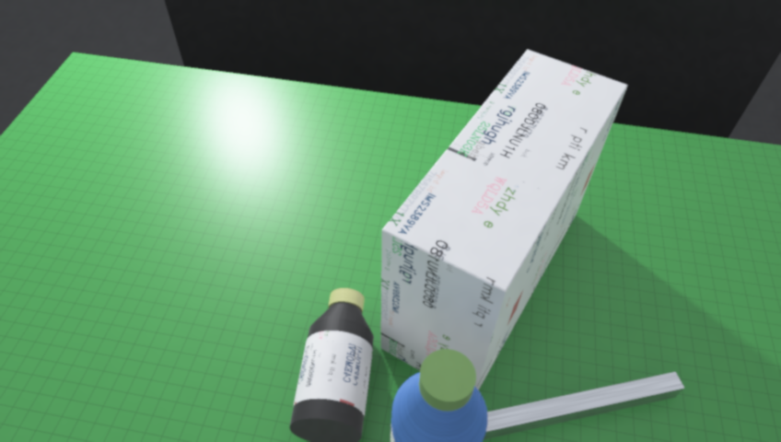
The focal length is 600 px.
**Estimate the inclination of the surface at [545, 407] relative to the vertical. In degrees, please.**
90 deg

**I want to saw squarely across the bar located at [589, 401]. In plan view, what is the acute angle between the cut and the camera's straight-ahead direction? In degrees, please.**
12 deg

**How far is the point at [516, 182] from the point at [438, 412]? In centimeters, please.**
17.5 cm

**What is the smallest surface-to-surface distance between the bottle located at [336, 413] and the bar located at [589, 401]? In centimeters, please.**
6.9 cm

